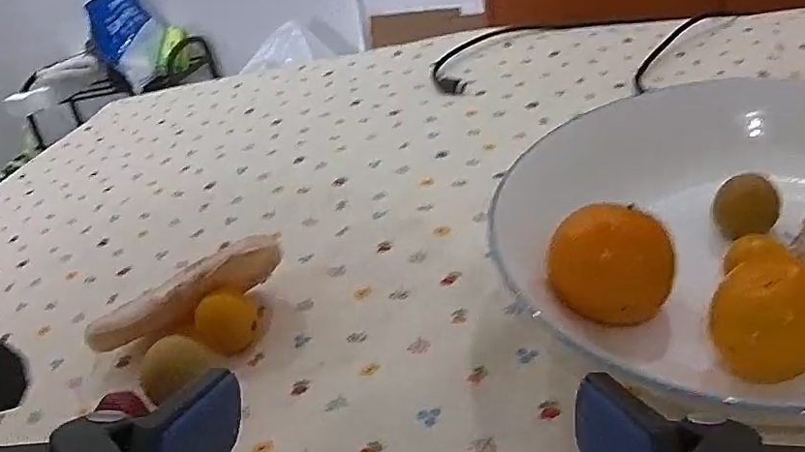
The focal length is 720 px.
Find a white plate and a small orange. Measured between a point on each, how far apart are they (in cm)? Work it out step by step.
White plate: pixel (662, 152), depth ~ 29.5 cm
Small orange: pixel (607, 256), depth ~ 21.6 cm
Difference across the image ~ 6.1 cm
Depth difference = 29.5 - 21.6 = 7.9 cm
Total distance = sqrt(difference across the image**2 + depth difference**2) = sqrt(6.1**2 + 7.9**2) = 10.0 cm
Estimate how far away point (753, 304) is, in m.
0.185
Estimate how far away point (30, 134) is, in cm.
206.8
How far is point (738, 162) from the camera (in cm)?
28.9
